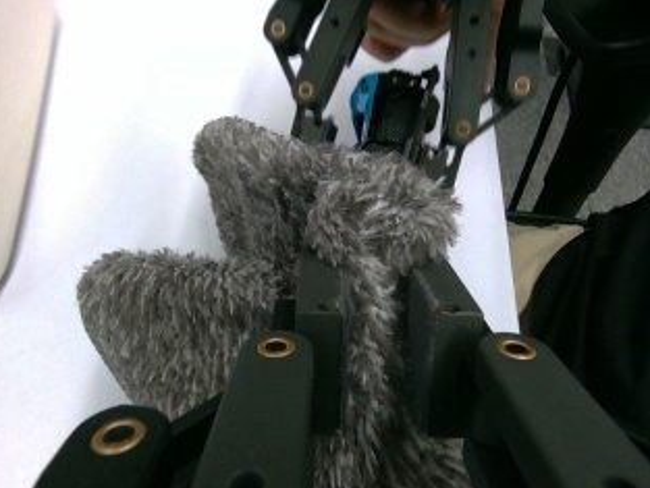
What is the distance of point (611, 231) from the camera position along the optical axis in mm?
381

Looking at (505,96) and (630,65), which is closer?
(505,96)

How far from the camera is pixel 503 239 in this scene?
27.0 cm

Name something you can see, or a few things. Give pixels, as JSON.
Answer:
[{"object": "toy", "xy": [393, 106]}]

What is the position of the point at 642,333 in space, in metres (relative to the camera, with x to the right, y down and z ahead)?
(0.209, 0.059, 0.292)

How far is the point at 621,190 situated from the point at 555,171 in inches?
30.09

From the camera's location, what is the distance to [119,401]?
21.4 centimetres

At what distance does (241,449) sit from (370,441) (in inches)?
1.55

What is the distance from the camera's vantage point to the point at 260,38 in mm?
331

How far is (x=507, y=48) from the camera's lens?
14.5 cm

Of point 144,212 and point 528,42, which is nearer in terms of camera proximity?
point 528,42

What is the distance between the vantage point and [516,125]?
1191 mm

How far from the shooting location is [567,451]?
0.160ft

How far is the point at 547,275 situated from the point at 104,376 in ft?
1.088

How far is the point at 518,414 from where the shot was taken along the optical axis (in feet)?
0.182

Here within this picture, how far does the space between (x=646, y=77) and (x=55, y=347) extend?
0.463 m

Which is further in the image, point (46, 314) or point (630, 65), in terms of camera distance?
point (630, 65)

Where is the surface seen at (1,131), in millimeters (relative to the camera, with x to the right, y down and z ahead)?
(-194, -67, 270)
